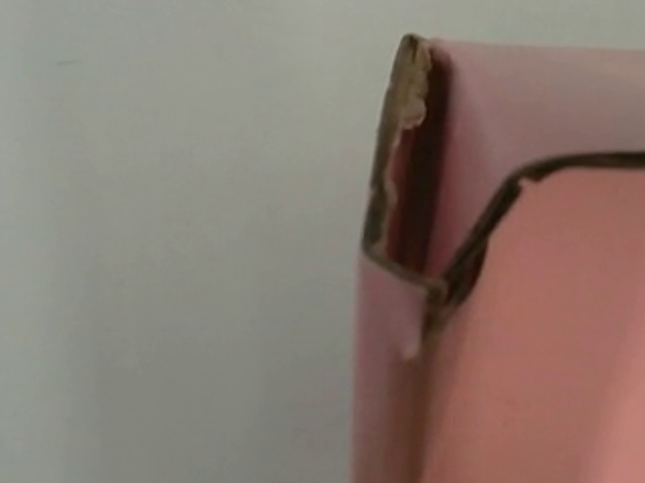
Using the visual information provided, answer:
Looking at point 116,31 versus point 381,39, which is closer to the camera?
point 381,39

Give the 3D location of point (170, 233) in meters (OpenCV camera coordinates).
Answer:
(-0.049, -0.002, 0.263)

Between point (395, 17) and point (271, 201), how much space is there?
6.5 cm

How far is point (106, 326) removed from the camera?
0.914 feet

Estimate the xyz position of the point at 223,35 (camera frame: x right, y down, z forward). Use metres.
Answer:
(-0.029, -0.062, 0.247)

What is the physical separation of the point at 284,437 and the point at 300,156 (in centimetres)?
8.8

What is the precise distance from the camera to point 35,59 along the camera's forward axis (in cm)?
28.2

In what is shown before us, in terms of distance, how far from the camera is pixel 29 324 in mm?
295

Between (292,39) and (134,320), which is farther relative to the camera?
(134,320)

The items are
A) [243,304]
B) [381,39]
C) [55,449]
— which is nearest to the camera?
[381,39]

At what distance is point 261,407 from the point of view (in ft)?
0.829

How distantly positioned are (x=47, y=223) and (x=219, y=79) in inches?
3.39

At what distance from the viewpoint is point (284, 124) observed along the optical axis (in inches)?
9.47

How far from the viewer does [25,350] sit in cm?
29.7

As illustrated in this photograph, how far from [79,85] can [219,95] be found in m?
0.055

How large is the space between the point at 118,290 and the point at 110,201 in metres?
0.030

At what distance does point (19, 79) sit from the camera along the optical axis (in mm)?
286

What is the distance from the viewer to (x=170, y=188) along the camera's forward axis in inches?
10.28

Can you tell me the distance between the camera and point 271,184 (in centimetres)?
24.4

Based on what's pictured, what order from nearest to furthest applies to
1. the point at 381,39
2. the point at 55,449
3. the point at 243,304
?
1. the point at 381,39
2. the point at 243,304
3. the point at 55,449

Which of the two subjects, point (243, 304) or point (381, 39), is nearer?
point (381, 39)

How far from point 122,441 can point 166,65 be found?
12.9 centimetres

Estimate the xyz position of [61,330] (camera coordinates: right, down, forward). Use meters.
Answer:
(-0.093, 0.032, 0.288)
